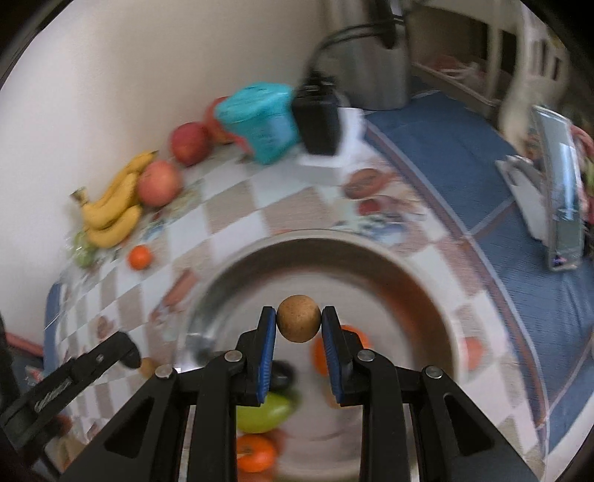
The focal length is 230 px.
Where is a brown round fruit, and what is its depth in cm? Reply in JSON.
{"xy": [297, 313], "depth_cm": 11.7}
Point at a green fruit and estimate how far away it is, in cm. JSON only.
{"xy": [260, 419], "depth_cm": 13.2}
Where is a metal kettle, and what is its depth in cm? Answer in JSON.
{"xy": [372, 67], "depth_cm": 22.8}
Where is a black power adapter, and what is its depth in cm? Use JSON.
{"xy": [314, 106], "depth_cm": 16.2}
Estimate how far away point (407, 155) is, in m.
0.225
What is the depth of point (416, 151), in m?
0.224
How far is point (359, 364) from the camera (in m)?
0.071
